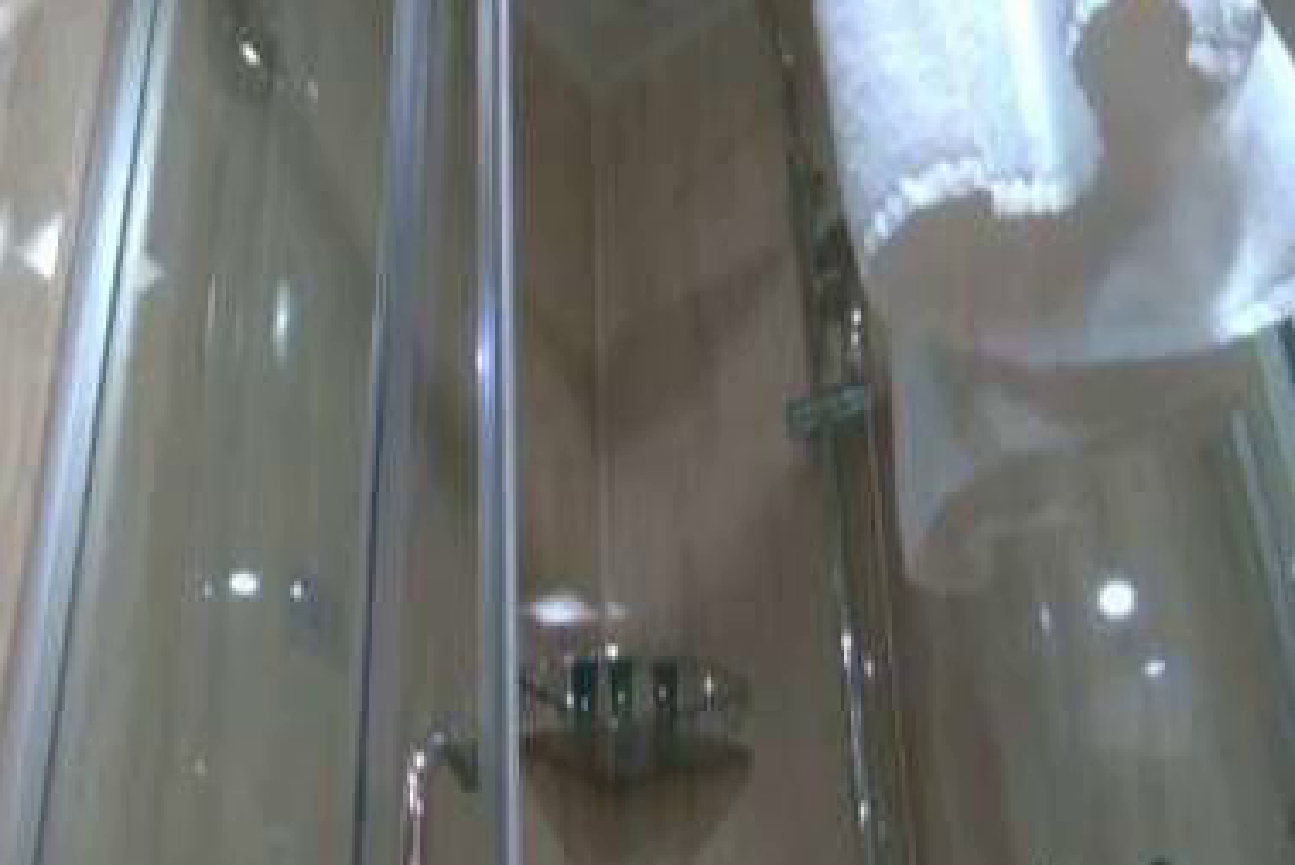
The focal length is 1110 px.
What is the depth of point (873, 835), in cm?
131.7
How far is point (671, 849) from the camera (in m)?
1.442
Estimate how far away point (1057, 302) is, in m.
0.585
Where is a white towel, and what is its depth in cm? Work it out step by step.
Location: (1091, 172)
Opposite edges: (837, 146), (1294, 62)
Apparent size = √((1294 - 837)² + (146 - 62)²) = 465 px
True size ≈ 24.5 cm
Distance = focal length · true size / apparent size = 1110 · 24.5 / 465 = 58.5 cm
